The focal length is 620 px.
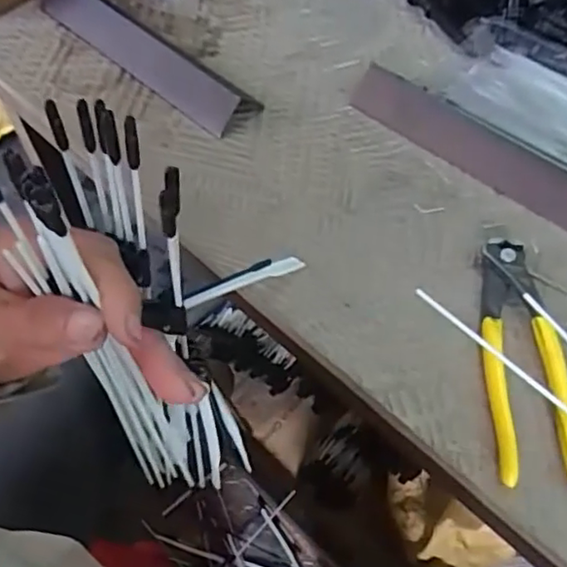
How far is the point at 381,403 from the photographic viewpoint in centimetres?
37.9

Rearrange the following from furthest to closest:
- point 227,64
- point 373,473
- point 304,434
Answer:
1. point 304,434
2. point 373,473
3. point 227,64

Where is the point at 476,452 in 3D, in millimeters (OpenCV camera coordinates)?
(112, 98, 358)

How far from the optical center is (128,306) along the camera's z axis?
218 mm

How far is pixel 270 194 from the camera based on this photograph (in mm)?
476

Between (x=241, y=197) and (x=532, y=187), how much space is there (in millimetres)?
215

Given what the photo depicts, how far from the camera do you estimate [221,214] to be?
46.4 cm

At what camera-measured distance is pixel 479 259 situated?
1.442 feet

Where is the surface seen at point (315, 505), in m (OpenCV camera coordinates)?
(0.052, 0.358, 0.981)

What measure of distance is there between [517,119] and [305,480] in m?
0.68

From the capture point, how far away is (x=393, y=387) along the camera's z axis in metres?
0.38

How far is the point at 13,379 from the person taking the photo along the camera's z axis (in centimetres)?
29.3

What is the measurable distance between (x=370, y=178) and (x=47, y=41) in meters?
0.33

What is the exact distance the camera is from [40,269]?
0.771 ft

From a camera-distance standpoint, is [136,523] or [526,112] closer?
[526,112]

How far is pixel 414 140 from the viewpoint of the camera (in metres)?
0.50

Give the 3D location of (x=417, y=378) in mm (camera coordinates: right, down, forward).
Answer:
(83, 60, 386)

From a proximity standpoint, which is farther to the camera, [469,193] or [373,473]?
[373,473]

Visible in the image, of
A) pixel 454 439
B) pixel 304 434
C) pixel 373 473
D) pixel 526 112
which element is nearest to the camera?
pixel 454 439

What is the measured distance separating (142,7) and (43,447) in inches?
33.51

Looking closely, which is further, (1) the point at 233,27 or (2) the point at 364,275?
(1) the point at 233,27

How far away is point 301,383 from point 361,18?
582 mm

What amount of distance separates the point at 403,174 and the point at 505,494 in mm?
246
